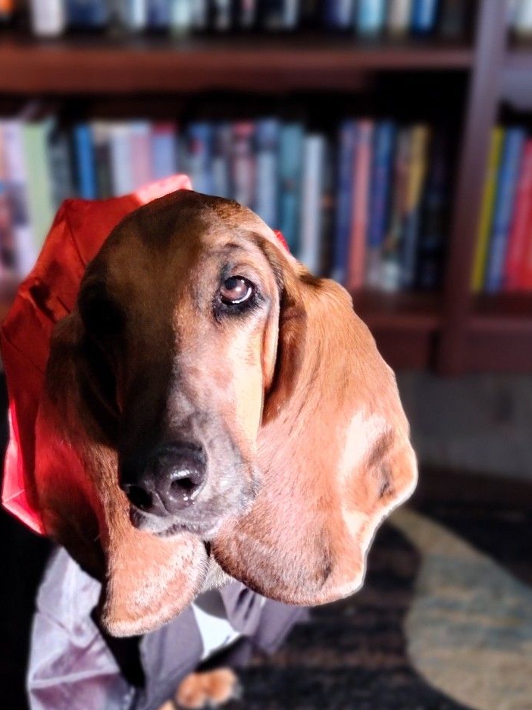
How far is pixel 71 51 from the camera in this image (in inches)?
70.2

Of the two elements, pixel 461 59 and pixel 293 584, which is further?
pixel 461 59

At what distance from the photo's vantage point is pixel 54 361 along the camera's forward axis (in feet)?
2.42

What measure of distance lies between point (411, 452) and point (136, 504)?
21 cm

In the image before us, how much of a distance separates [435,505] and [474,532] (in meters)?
0.08

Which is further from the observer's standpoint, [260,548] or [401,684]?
[401,684]

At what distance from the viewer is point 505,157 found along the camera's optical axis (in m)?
1.91

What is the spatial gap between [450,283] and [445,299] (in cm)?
3

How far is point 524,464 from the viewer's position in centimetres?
174

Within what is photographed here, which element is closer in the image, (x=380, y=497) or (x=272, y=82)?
(x=380, y=497)

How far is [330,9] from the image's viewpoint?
73.0 inches

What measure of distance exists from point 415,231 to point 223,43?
17.6 inches

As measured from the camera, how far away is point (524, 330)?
1987mm

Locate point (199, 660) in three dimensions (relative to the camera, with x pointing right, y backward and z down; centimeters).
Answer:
(-6, -98, 28)

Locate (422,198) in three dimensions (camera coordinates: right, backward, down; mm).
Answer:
(264, -1932, -260)

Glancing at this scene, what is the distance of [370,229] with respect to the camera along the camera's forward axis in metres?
1.96

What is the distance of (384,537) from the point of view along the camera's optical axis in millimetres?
1501

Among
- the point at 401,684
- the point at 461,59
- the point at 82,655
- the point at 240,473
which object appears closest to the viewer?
the point at 240,473

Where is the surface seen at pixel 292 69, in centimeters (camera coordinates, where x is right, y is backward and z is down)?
(5, -200, -49)

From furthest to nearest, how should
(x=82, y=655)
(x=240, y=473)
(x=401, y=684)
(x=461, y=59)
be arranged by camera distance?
(x=461, y=59) → (x=401, y=684) → (x=82, y=655) → (x=240, y=473)

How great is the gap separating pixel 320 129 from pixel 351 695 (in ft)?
3.42

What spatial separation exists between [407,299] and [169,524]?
4.47ft

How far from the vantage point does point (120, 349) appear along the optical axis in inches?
28.0
